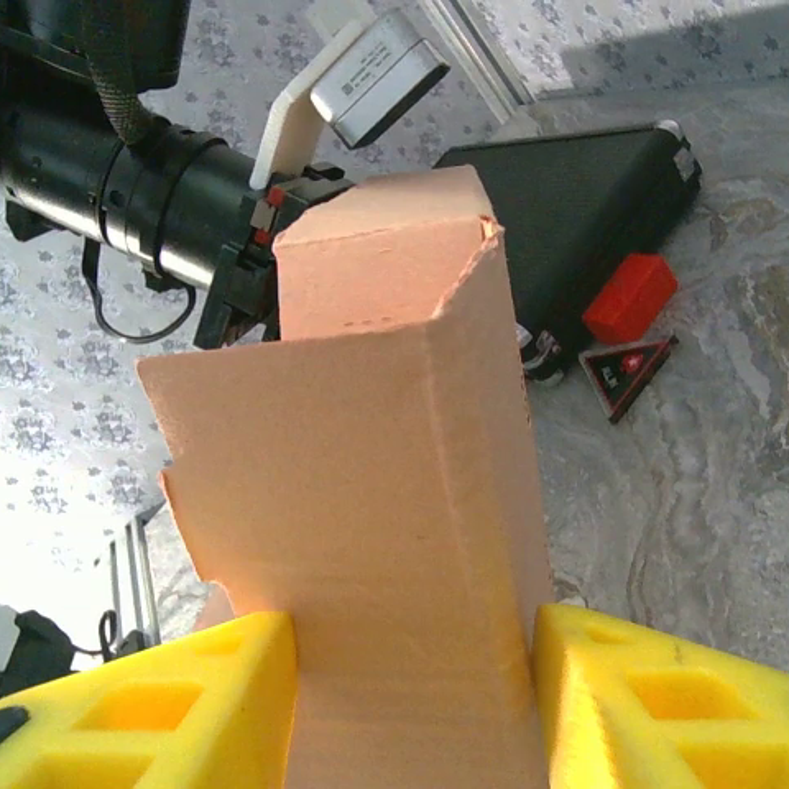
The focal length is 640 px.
Check whether the black case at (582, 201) lies right of the TCP.
yes
What is the two-direction offset between the gripper axis and the cardboard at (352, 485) (m)? Reply in plain English.
About 0.008 m left and 0.028 m up.
How far is the black case from the tool's pointing line, up or down, in the wrist camera image (m)? Reply in plain English.
A correction of 0.002 m up.
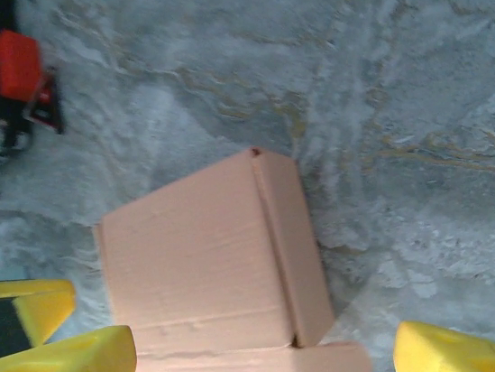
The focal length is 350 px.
Check whether the box at (215, 274) lies right of the TCP.
no
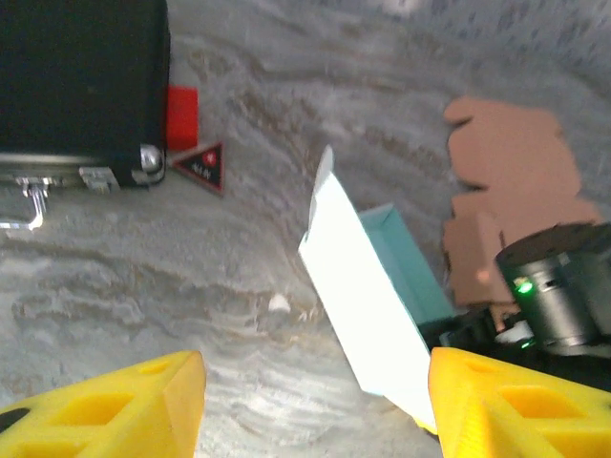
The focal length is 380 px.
Check whether the red block lies right of the TCP.
no
